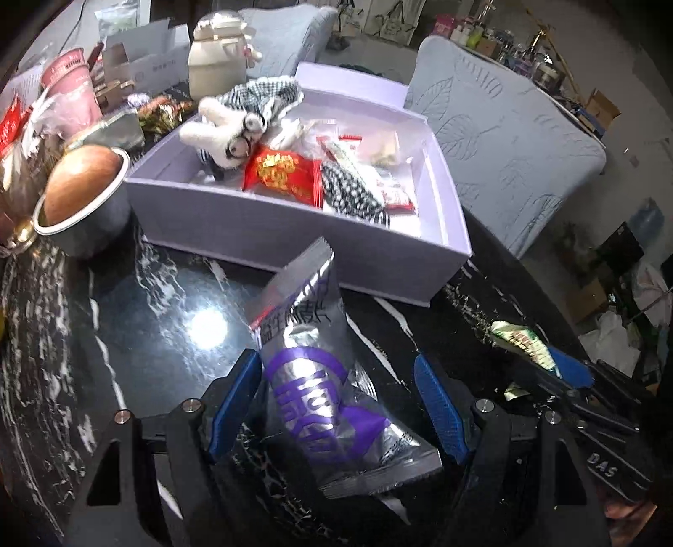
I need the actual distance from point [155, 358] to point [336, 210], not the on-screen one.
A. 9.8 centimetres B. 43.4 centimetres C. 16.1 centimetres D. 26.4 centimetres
C
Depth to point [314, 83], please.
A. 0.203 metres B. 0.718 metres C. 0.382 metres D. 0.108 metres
C
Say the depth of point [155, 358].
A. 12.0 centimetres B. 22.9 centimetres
A
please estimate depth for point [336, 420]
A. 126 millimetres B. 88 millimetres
B
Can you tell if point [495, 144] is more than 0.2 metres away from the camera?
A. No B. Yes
B
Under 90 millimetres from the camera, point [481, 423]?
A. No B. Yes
B
